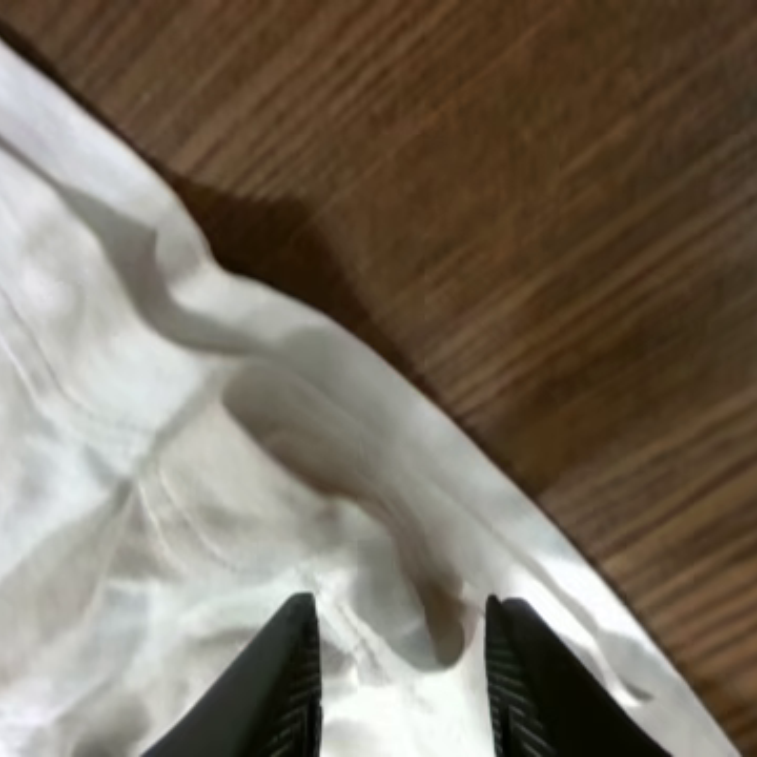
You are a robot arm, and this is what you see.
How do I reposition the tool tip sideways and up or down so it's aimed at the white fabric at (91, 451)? Left by 5.3 cm, up by 1.4 cm
